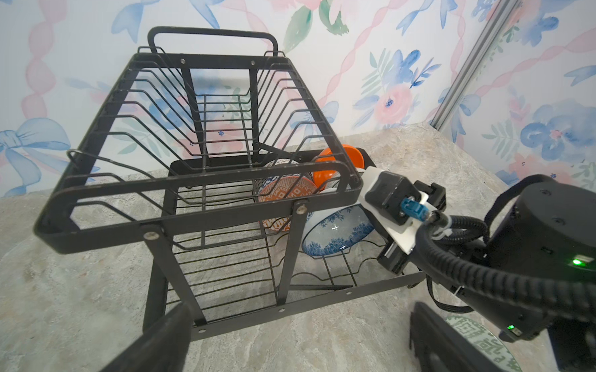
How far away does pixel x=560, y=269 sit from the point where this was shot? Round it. 6 inches.
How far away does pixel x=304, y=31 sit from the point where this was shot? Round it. 18 inches.
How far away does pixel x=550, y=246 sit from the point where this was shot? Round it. 5 inches.
